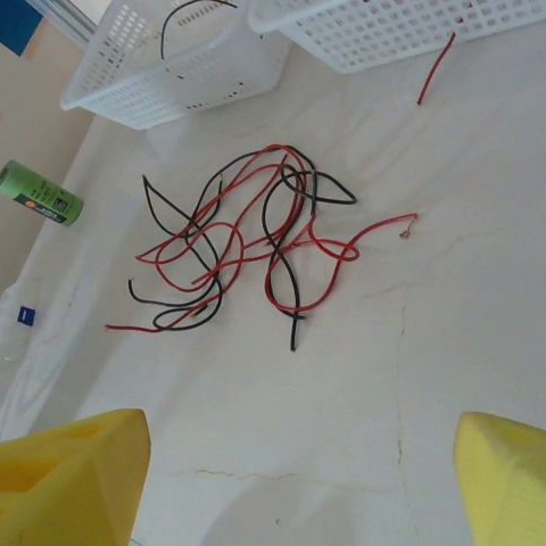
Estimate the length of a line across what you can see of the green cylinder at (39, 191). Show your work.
Real size ≈ 4.7 cm
Opposite edges: (30, 209), (46, 180)
Size in pixels = sqrt((46 - 30)^2 + (209 - 180)^2) = 33 px
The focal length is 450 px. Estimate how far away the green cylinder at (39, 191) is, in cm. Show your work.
Depth = focal length * real size / size in pixels = 450 * 4.7 / 33 = 64.1 cm
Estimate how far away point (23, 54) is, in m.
0.788
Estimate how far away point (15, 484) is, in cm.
7.3
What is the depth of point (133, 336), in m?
0.476
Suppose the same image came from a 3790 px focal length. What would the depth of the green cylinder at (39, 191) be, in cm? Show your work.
Depth = focal length * real size / size in pixels = 3790 * 4.7 / 33 = 539.8 cm
